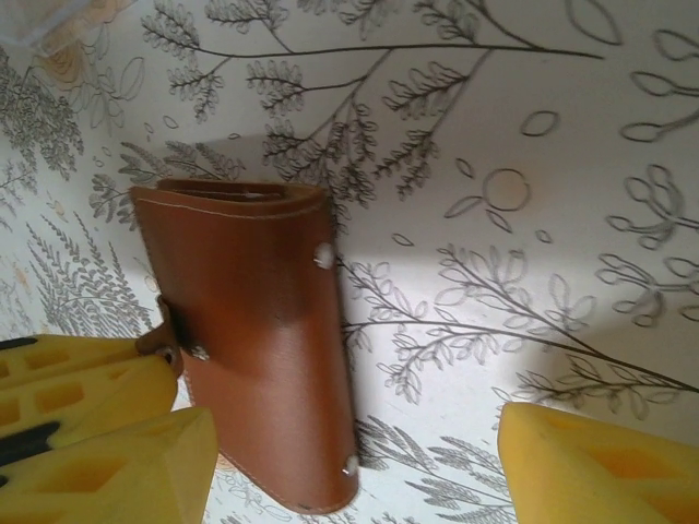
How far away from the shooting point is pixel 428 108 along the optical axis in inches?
3.43

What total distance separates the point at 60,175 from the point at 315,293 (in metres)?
0.161

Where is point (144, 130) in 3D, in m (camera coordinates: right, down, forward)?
(-0.072, -0.045, 0.146)

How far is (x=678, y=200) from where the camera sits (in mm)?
69

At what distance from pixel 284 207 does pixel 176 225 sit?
4.0 centimetres

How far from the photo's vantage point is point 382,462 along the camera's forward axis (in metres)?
0.144

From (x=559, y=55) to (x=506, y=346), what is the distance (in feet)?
0.201

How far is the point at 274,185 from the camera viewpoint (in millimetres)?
116

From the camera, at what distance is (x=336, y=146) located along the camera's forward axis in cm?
10.4

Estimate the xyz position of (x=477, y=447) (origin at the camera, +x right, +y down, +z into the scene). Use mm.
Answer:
(34, 51, 116)

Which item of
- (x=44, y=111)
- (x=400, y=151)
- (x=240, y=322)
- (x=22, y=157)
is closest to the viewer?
(x=400, y=151)

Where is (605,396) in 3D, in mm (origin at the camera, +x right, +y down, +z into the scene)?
(54, 29, 90)

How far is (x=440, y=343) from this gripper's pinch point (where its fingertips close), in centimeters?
3.1

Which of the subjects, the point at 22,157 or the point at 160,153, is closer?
the point at 160,153

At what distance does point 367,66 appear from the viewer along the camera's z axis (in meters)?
0.091

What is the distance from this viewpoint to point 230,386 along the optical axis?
0.449 ft

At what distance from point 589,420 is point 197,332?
4.39 inches

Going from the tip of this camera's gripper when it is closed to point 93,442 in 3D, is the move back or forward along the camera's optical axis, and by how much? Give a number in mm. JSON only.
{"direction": "back", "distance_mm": 20}

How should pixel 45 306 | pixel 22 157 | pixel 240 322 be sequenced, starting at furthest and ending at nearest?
pixel 45 306 > pixel 22 157 > pixel 240 322

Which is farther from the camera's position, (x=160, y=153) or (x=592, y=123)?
(x=160, y=153)

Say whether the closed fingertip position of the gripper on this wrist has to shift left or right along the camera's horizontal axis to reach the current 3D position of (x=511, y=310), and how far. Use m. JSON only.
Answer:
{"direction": "right", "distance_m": 0.034}

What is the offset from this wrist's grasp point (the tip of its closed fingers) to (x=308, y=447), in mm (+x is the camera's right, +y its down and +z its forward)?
(-15, 20, 35)

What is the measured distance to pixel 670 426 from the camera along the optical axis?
85mm

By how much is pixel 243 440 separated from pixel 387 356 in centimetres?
6.5

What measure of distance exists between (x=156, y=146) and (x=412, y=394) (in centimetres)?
11.7

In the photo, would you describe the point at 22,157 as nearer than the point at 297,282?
No

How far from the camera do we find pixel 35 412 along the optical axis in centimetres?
10.0
